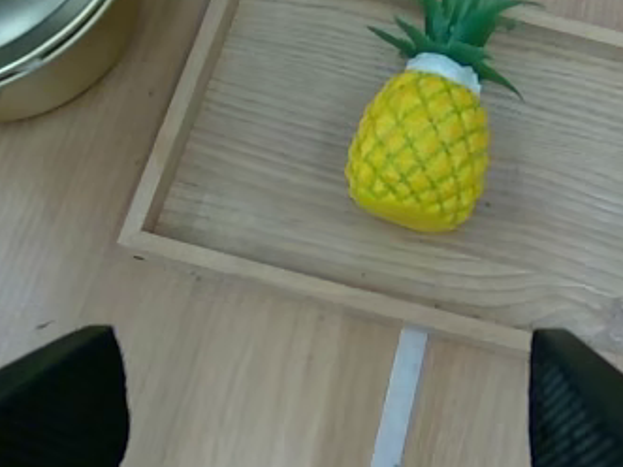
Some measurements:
Give an estimate of the distance between the surface at (66, 221) and the pineapple at (424, 140). Reply in plain English. About 17 centimetres, straight-line.
Find the distance between the surface at (198, 110) and the camera. Reply in plain English. 35 centimetres or so.
If you measured straight from the surface at (0, 277) to the surface at (439, 49) with a ruler, what would you get? Reply in plain English. 22 centimetres or so.
How far is the pineapple at (424, 140) from where the picture was taken? Reply in plain English. 28 centimetres or so.
Which lies at the greater depth: the surface at (66, 221) or the surface at (437, 72)? Reply in plain English. The surface at (66, 221), it's more distant.
Tell me the distance from the viewpoint to the surface at (439, 49). Reply in plain English. 30 centimetres, roughly.
i need the depth for the surface at (0, 277)
Reply in plain English. Roughly 35 centimetres.
